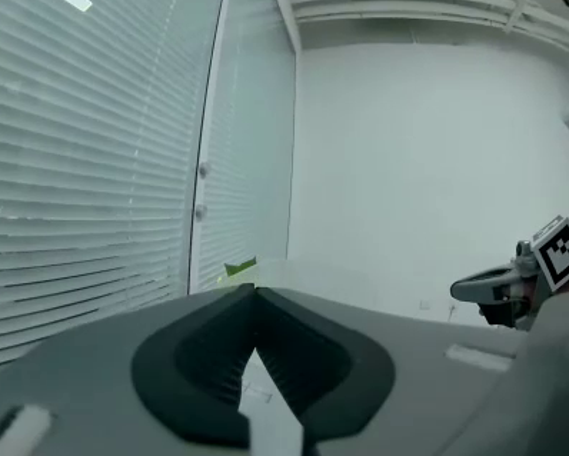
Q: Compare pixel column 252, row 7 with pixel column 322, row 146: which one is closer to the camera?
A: Pixel column 252, row 7
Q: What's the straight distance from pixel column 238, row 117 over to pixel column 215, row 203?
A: About 0.328 m
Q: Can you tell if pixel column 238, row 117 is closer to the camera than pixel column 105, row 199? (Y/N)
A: N
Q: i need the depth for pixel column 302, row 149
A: About 1.688 m
